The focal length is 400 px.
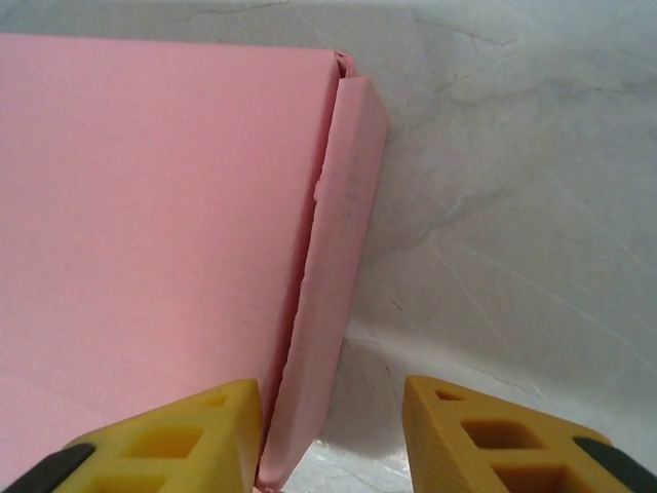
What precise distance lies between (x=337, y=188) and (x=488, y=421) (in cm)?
5.4

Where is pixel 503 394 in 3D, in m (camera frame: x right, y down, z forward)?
(0.053, 0.043, 0.117)

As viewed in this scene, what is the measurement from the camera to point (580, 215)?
10.8 centimetres

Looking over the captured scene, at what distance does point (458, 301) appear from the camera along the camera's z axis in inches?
4.74

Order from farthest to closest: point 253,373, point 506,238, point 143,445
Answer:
1. point 506,238
2. point 253,373
3. point 143,445

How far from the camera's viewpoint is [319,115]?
0.292 feet

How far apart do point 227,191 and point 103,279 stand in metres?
0.04

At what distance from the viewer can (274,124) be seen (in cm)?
9.2

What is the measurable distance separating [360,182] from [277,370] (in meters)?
0.05

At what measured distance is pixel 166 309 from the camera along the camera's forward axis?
0.10 meters

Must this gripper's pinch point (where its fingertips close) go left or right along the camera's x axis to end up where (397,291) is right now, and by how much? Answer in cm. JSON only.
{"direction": "right", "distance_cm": 2.2}

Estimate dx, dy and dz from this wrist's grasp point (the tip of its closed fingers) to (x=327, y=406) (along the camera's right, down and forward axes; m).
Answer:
(0.000, 0.018, 0.042)

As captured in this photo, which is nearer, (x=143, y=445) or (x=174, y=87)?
(x=143, y=445)

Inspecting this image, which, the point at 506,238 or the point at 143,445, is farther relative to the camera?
the point at 506,238

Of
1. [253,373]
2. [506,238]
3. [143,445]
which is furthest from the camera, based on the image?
[506,238]

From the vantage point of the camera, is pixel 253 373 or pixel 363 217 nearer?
pixel 253 373

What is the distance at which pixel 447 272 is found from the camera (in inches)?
4.77

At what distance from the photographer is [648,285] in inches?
4.07

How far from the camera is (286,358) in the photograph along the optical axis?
94mm

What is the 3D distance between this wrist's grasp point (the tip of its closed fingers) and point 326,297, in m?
0.02

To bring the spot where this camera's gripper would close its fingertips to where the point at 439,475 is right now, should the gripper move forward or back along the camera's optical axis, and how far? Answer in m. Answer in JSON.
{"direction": "back", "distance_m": 0.028}

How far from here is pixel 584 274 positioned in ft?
0.36

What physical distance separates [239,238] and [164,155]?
0.03 meters

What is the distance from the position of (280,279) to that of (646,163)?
0.319 feet

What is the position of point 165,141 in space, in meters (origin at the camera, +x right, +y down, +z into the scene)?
(-0.040, -0.027, 0.103)

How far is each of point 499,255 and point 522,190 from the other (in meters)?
0.02

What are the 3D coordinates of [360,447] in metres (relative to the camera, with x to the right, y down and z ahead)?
(0.012, 0.066, 0.133)
